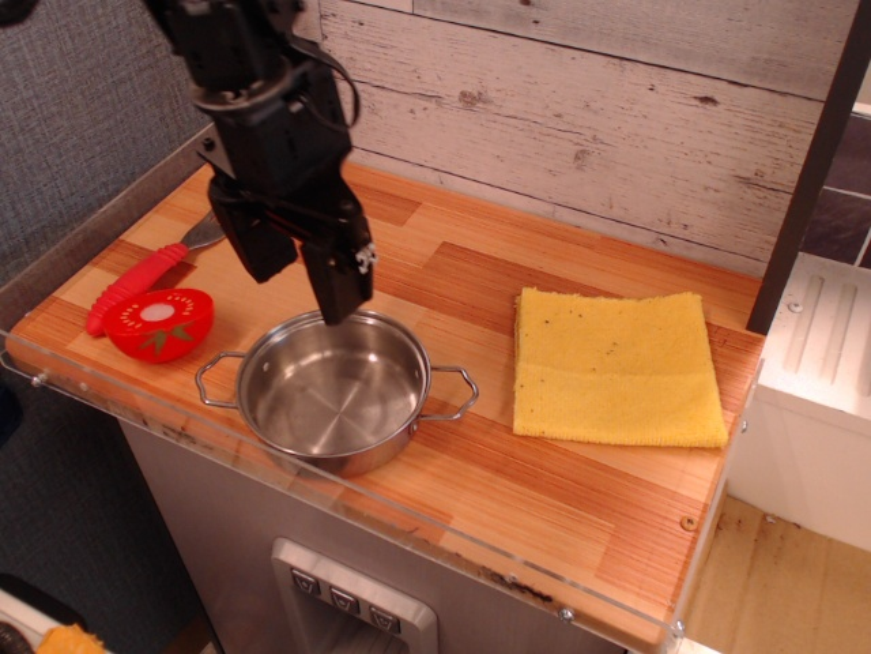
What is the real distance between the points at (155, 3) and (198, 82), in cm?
3.0
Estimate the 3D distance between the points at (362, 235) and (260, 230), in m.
0.076
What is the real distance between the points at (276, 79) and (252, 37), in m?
0.017
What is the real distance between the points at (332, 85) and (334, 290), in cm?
8.4
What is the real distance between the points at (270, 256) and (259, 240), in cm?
1.2
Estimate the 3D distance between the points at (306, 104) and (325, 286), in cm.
7.4
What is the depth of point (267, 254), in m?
0.401
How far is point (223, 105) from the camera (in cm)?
30.7
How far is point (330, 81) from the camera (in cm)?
33.6
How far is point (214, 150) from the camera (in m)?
0.372
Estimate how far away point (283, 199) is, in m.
0.335
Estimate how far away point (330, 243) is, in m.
0.334
